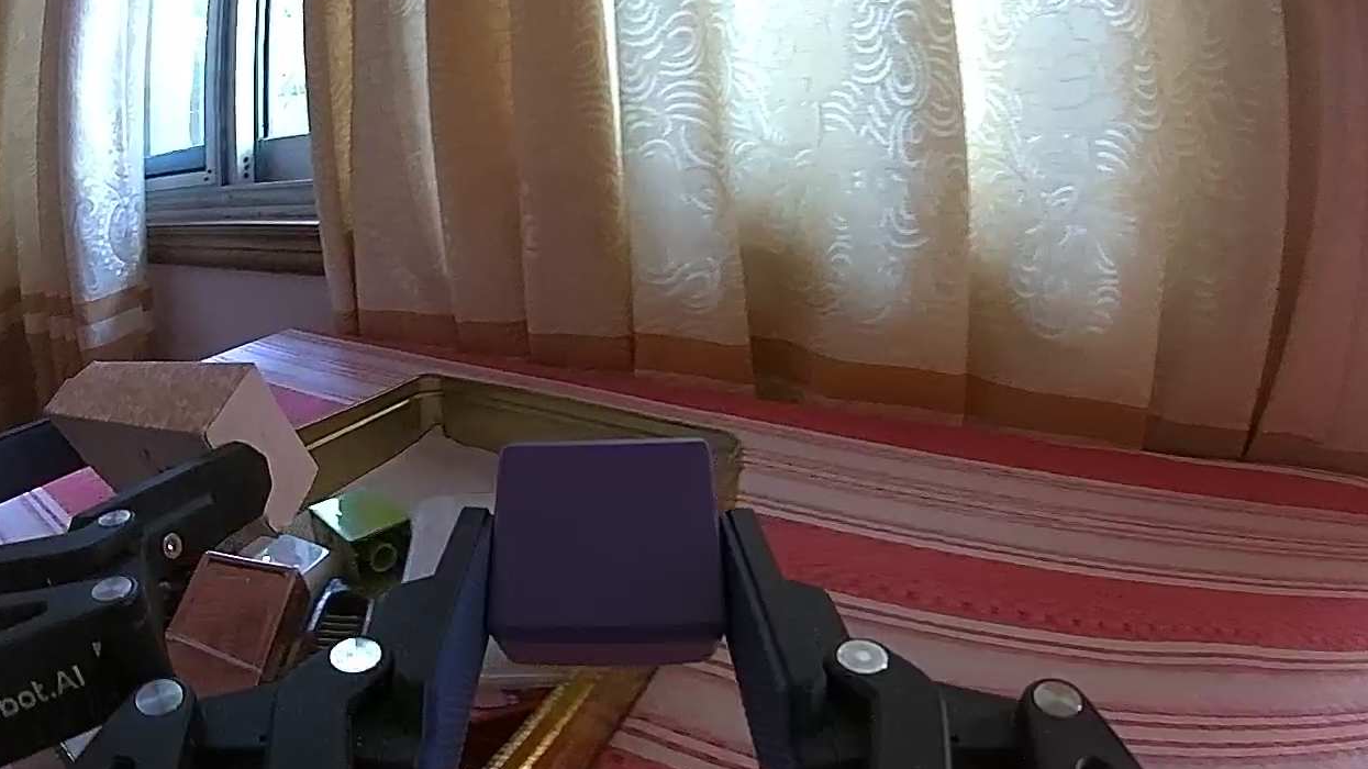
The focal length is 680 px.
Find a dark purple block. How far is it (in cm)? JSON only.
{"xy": [603, 545], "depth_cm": 11.0}
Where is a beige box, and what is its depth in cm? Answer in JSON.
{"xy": [140, 421], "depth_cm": 14.0}
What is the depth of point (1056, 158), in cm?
35.9
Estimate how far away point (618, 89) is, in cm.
47.3
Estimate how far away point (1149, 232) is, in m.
0.34
